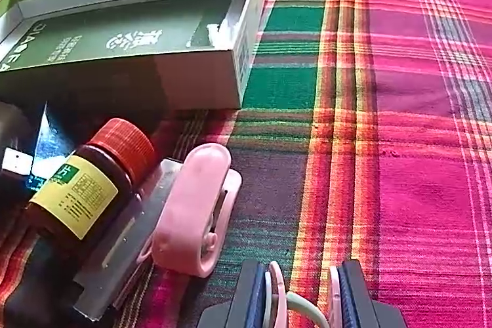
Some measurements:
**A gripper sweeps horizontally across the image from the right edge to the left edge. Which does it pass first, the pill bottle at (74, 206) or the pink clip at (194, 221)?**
the pink clip

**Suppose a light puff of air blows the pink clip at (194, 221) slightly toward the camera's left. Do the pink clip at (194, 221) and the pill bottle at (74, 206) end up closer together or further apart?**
closer together

